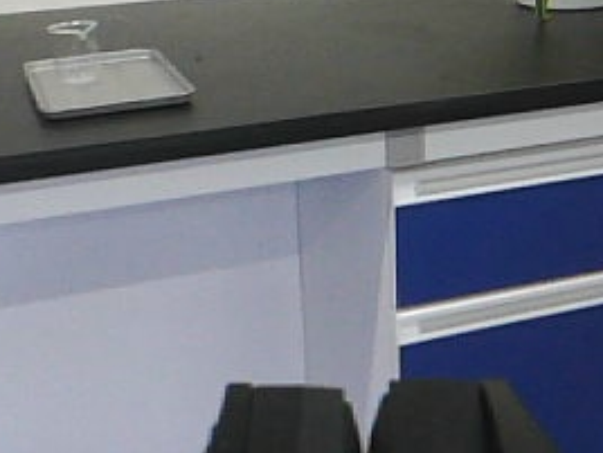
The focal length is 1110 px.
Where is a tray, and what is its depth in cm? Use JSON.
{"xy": [118, 80], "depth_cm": 115.9}
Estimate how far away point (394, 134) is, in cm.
106.7
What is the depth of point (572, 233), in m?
1.171
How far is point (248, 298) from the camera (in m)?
1.466
